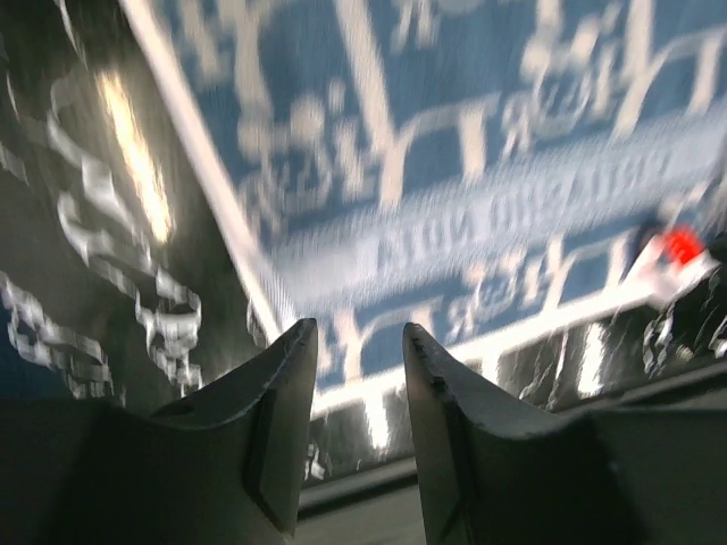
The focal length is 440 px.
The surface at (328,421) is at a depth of 25 centimeters.
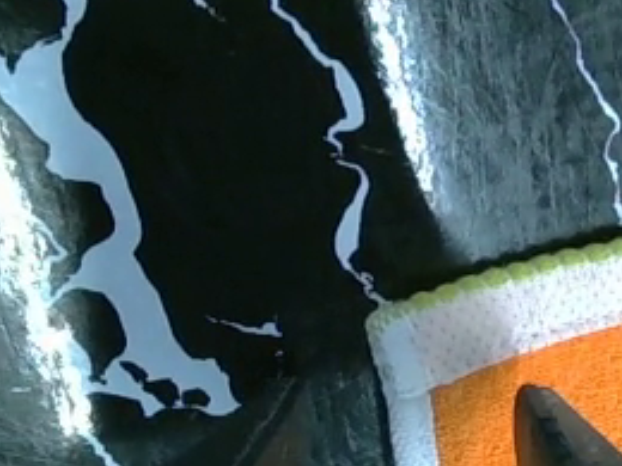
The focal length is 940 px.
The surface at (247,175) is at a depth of 14 centimeters.
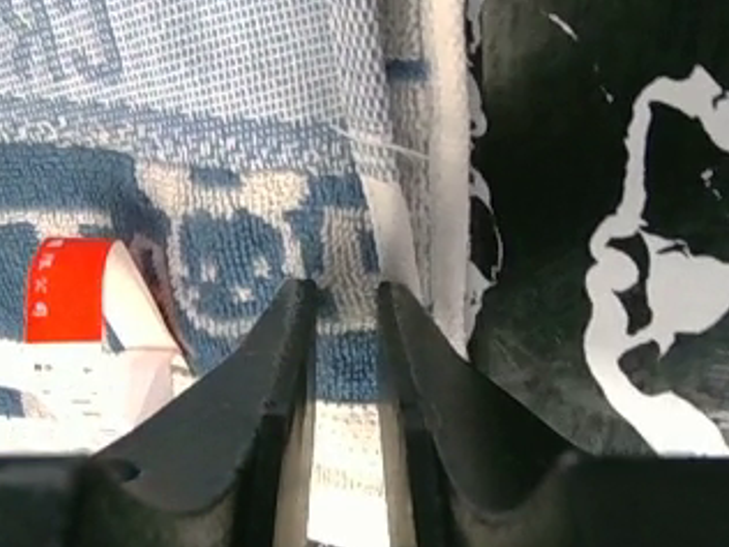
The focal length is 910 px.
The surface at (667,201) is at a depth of 13 centimeters.
